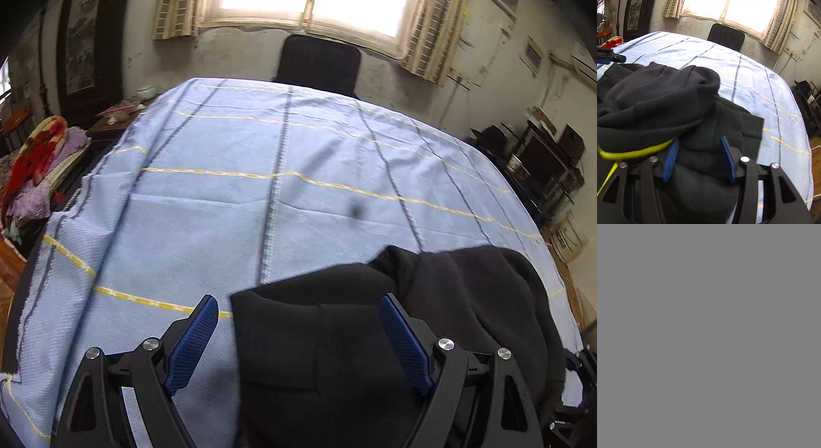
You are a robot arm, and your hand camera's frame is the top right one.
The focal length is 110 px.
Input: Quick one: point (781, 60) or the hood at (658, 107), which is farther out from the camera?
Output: point (781, 60)
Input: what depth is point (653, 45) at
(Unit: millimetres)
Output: 359 mm
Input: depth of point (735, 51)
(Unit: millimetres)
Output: 536 mm
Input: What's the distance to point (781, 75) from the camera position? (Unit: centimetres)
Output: 110.3 cm
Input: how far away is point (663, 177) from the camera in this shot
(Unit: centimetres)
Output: 5.7 cm
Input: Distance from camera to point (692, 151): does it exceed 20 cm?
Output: no
